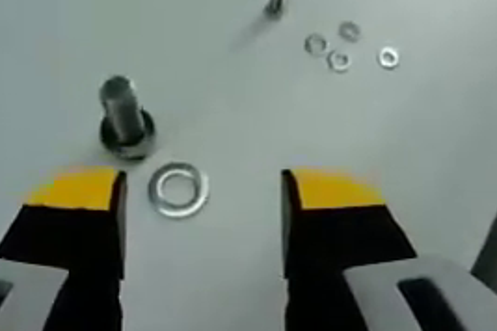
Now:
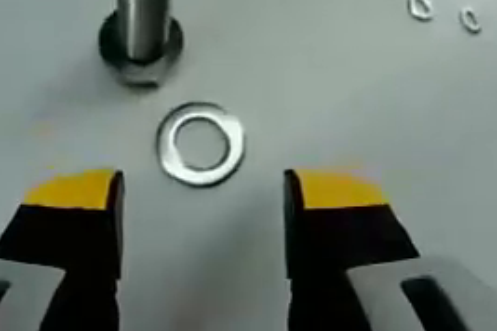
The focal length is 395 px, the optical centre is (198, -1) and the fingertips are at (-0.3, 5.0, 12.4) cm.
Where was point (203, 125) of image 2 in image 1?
[179, 178]
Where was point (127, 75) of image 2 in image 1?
[122, 153]
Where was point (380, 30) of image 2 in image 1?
[308, 86]
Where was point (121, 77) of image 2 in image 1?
[118, 155]
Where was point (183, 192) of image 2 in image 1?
[170, 224]
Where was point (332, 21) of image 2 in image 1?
[265, 88]
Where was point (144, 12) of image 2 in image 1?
[123, 116]
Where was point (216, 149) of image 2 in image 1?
[190, 192]
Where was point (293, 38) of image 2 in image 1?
[236, 108]
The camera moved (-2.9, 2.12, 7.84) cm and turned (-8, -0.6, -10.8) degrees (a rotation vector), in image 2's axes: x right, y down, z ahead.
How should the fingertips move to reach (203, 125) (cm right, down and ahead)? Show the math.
In image 1: (179, 178)
Lens distortion: too large to triangulate
Depth ≈ 15.8 cm
Right of the camera ≈ 0.2 cm
Down from the camera ≈ 5.3 cm
Offset = (right, down, depth) - fingertips = (0.2, 5.3, 15.8) - (-0.3, 5.0, 12.4) = (0.5, 0.3, 3.4) cm
Between the fingers? no
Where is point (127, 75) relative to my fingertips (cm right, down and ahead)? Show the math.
In image 1: (122, 153)
Lens distortion: too large to triangulate
Depth ≈ 15.2 cm
Right of the camera = (x - centre x) * depth / focal length = (127 - 198) * 15.2 / 395 = -2.7 cm
Down from the camera = (y - centre y) * depth / focal length = (75 - (-1)) * 15.2 / 395 = 2.9 cm
Offset = (right, down, depth) - fingertips = (-2.7, 2.9, 15.2) - (-0.3, 5.0, 12.4) = (-2.4, -2.1, 2.8) cm
Between the fingers? no
